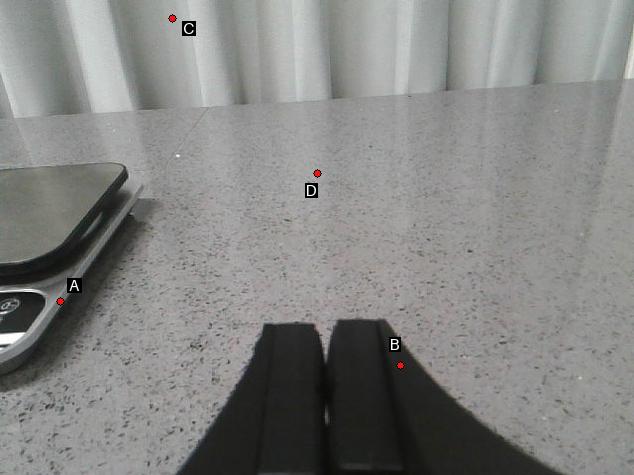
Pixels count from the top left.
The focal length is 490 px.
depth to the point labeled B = 3.3 inches
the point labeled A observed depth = 9.8 inches
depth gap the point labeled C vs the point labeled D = 8.5 inches
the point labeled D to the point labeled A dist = 9.6 inches
